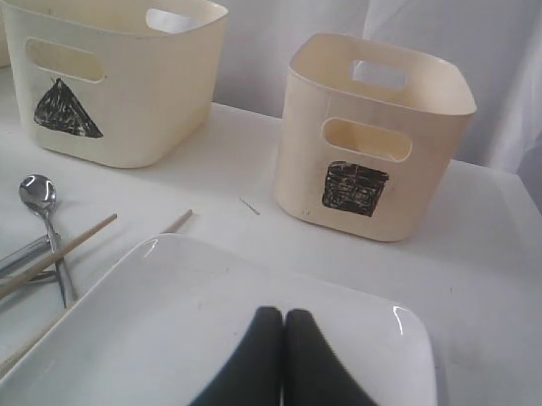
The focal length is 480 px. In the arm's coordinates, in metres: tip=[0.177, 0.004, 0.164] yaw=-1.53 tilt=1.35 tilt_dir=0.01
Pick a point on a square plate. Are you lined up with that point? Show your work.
Square plate: pixel (166, 331)
Going straight down, the gripper lands: below the picture
Error right in the picture ≈ -0.055 m
Error up in the picture ≈ 0.153 m
Picture right, in the arm's axes = (cos(yaw), sin(yaw)) = (cos(-1.53), sin(-1.53)) = (0.041, -0.999)
Picture up, in the arm's axes = (-sin(yaw), cos(yaw)) = (0.999, 0.041)
Move = error right · picture right + error up · picture up = -0.055 · (0.041, -0.999) + 0.153 · (0.999, 0.041) = (0.151, 0.061) m
Target = tip + move = (0.177, 0.004) + (0.151, 0.061) = (0.328, 0.065) m
Length of the move = √(0.151² + 0.061²) = 0.163 m
Lined up (within 0.02 m)? 0.163 ≥ 0.02, so no
